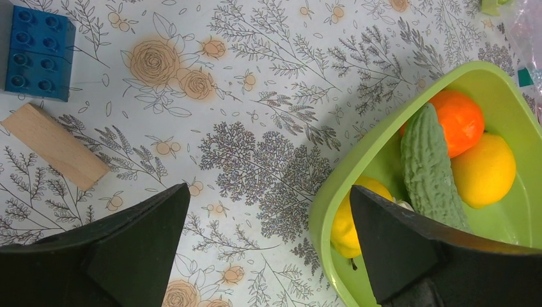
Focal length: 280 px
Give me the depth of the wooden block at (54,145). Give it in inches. 8 in.
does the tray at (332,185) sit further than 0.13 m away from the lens yes
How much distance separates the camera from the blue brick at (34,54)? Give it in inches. 8 in.
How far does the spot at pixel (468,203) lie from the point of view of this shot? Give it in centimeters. It's roughly 32 cm from the lens.
